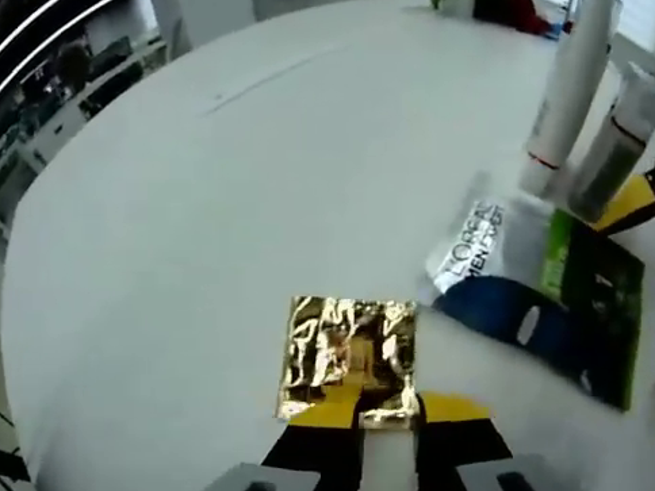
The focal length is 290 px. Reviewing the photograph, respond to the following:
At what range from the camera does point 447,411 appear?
0.080m

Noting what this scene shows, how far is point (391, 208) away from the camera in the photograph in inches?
7.12

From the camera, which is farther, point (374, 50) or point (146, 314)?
point (374, 50)

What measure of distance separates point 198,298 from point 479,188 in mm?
203

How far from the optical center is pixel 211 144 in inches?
10.50

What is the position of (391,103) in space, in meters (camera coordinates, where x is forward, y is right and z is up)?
(0.263, 0.061, 0.146)

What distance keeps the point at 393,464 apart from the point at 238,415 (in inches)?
3.08

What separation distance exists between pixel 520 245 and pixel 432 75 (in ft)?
0.895

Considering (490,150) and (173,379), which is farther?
(490,150)

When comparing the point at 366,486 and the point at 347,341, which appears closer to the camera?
the point at 366,486

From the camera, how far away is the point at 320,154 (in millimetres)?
224

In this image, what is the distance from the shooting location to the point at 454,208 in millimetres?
174

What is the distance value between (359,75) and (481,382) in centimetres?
35.2

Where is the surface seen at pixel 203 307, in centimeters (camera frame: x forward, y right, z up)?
(16.0, -7.6, -3.6)

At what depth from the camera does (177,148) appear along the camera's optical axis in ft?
0.915

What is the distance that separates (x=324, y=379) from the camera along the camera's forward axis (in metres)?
0.127

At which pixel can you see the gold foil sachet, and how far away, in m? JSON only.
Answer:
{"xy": [348, 357], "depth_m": 0.131}

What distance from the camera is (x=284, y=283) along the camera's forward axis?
0.161 m
